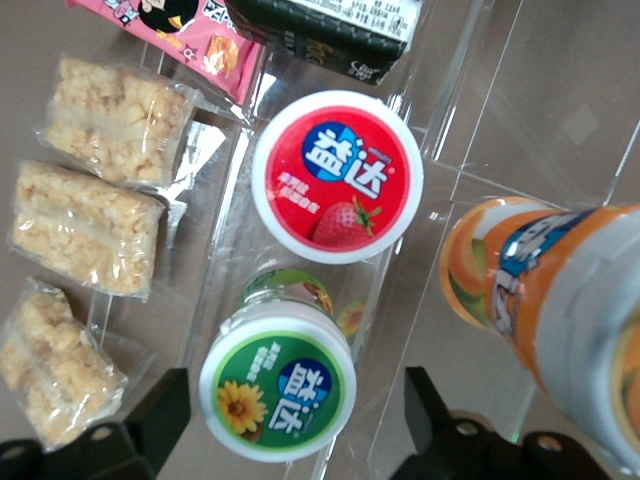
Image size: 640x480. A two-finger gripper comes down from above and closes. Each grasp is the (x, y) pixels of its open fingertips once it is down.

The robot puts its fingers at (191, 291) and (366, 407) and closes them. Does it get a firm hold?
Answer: Yes

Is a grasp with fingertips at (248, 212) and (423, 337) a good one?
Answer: No

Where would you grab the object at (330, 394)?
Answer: [[188, 341], [371, 362]]

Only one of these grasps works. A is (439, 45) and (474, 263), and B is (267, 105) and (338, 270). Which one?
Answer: B

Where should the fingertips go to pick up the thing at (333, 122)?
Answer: [[330, 273], [332, 79]]

